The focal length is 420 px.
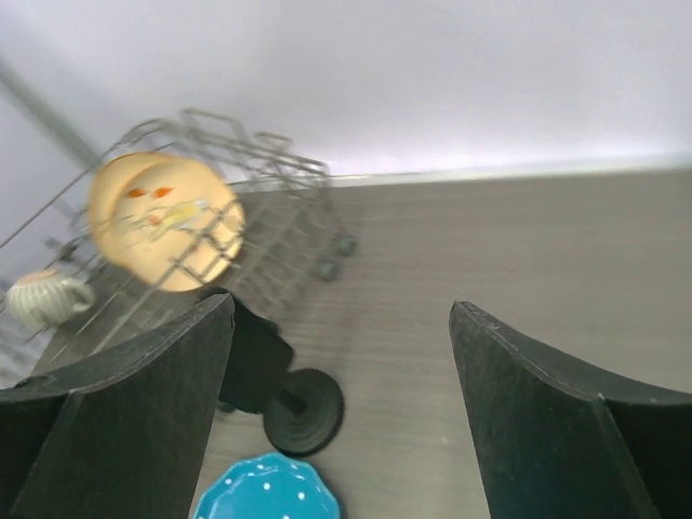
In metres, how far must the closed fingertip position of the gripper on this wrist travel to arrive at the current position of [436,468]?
0.403

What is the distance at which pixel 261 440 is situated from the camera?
549 millimetres

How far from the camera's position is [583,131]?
0.630m

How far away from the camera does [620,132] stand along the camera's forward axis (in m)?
0.620

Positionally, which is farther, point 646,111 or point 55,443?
point 646,111

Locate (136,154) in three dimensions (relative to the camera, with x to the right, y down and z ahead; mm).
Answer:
(-314, -156, 626)

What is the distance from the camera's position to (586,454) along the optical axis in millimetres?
64

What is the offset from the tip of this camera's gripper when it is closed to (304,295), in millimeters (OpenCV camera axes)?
(-64, 39, 509)

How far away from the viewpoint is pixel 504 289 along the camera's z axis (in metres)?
0.569

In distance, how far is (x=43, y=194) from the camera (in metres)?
0.825

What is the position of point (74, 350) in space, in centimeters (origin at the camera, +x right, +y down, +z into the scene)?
(-47.3, 15.9, 72.5)

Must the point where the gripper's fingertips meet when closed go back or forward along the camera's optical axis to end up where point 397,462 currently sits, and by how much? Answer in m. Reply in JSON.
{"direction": "forward", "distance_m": 0.338}

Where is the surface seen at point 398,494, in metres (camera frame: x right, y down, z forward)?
(0.057, 0.263, 0.469)

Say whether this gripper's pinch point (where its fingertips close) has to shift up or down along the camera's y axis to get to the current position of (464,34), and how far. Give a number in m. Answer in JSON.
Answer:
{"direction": "up", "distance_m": 0.312}

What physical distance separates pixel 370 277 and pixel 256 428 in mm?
264

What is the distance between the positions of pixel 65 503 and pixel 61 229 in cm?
96.4

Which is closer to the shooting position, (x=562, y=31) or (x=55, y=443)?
(x=55, y=443)

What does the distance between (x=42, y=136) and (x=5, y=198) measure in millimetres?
143

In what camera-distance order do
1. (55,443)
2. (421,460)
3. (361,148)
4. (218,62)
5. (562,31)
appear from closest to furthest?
(55,443)
(421,460)
(562,31)
(218,62)
(361,148)

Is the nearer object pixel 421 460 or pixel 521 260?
pixel 421 460

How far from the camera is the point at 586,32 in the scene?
51.7 centimetres

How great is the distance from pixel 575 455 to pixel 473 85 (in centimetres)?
62.5

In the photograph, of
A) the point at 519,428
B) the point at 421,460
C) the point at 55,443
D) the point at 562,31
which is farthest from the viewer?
the point at 562,31

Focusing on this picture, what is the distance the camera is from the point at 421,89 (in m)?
0.628

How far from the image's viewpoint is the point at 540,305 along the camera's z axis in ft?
1.780

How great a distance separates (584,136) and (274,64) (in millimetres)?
484

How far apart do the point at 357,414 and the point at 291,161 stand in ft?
1.585
